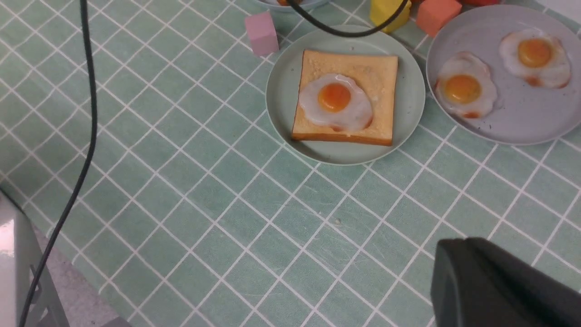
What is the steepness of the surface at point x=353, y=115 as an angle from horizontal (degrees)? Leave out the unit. 4
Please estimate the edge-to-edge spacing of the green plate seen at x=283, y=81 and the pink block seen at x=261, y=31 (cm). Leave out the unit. 1.5
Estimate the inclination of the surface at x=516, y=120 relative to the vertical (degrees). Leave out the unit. 89
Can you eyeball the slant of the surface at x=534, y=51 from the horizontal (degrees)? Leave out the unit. 2
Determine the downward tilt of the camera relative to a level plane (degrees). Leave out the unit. 68
